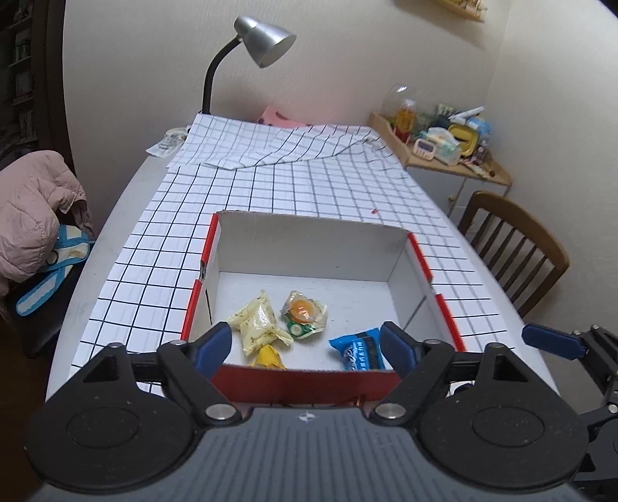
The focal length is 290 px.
[request] how far away is the surface at (491, 301) from the camera in this shot
Answer in centimetres. A rough figure will do.
[reply] Around 47 cm.
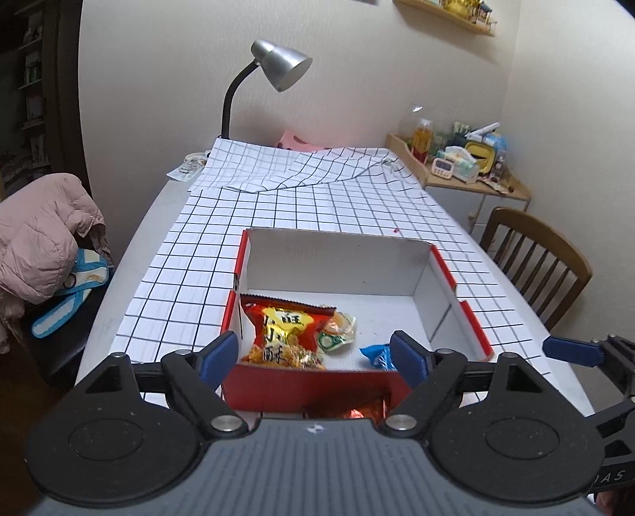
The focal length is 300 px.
[request] how far away is the surface at (158, 85) from the camera in this shot
Answer in centimetres. A rough figure will do.
[reply] Around 81 cm.
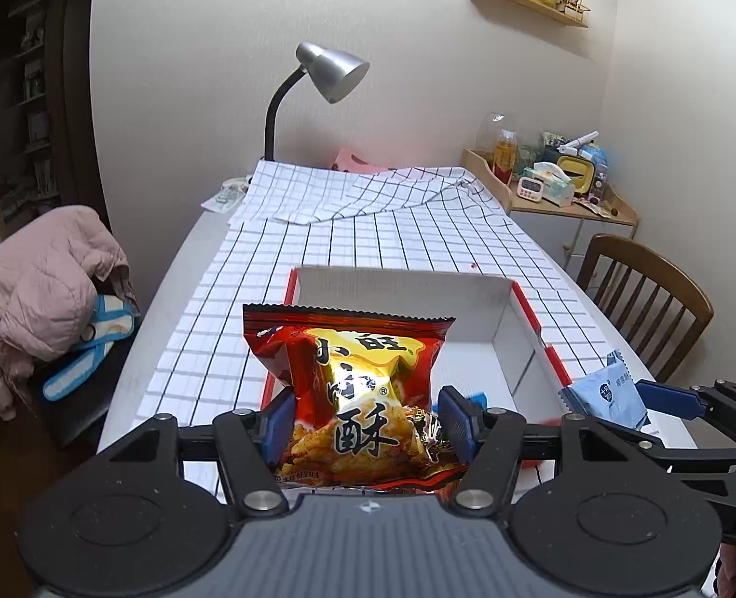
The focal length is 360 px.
[request] how far away is the surface at (533, 481) from the camera in this shot
Answer in centimetres. A rough figure will do.
[reply] Around 31 cm.
